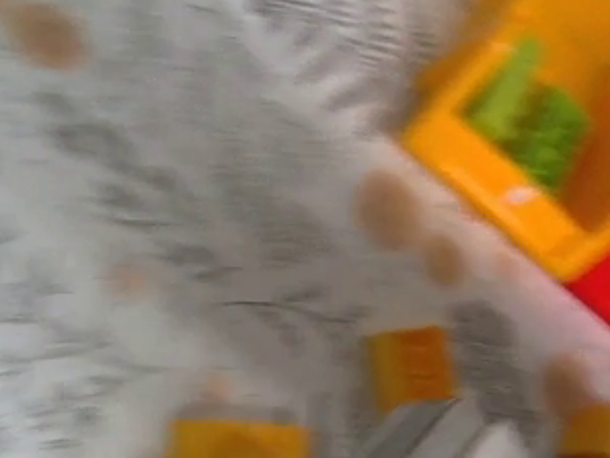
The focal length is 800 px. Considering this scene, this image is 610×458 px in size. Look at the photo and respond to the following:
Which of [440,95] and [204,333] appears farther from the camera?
[440,95]

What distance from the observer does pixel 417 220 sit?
0.417 meters

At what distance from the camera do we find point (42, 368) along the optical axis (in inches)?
12.17

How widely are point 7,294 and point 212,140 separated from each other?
0.114 metres

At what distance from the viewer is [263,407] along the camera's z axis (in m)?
0.349

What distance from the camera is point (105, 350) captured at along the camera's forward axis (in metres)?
0.322

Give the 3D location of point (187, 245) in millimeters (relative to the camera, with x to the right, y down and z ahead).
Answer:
(-51, 8, 352)

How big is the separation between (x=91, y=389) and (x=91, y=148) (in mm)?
100

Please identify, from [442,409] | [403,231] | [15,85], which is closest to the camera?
[442,409]

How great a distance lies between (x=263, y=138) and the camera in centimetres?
38.3

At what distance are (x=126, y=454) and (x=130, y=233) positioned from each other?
3.62 inches

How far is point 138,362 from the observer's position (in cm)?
32.8

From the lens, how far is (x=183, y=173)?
359 millimetres

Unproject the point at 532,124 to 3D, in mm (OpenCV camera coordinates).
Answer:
(125, -57, 445)

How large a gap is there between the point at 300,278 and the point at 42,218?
117 mm

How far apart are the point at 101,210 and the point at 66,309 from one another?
0.044 m

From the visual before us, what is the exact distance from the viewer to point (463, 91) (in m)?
0.376

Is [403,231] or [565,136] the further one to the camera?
[565,136]

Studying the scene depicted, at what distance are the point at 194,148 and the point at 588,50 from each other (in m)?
0.274

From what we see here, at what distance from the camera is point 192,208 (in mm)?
357

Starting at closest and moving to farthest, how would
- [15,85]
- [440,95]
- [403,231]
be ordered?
1. [15,85]
2. [440,95]
3. [403,231]

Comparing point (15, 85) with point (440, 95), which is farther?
point (440, 95)

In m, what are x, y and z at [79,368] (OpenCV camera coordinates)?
(-0.090, 0.056, 0.315)
